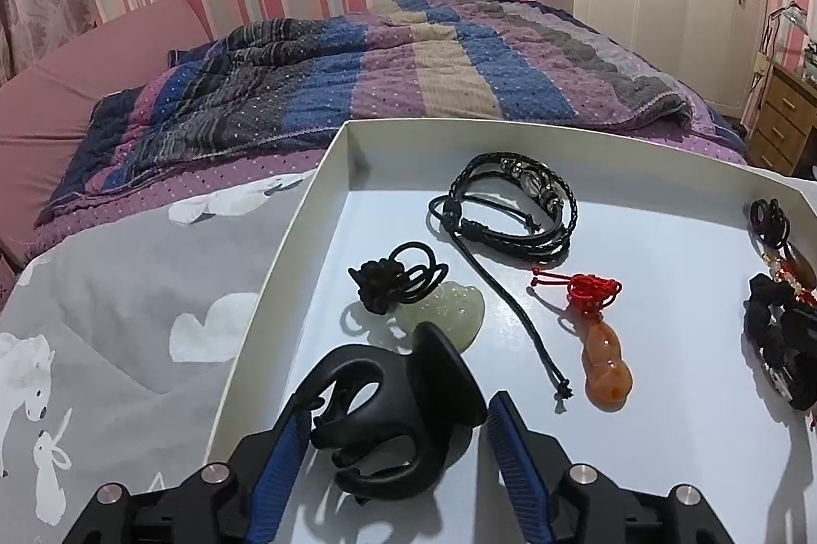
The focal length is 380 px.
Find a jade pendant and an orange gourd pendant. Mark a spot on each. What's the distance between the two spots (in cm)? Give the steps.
Jade pendant: at (453, 310), depth: about 14.5 cm
Orange gourd pendant: at (607, 365), depth: about 12.7 cm
Gap across the image: about 6.1 cm
Depth gap = 14.5 - 12.7 = 1.8 cm
Total distance = sqrt(gap across the image^2 + depth gap^2) = sqrt(6.1^2 + 1.8^2) = 6.4 cm
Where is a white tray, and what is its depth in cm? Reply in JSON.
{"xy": [300, 224], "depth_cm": 15.2}
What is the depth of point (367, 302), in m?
0.15
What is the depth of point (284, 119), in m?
0.77
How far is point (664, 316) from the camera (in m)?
0.14
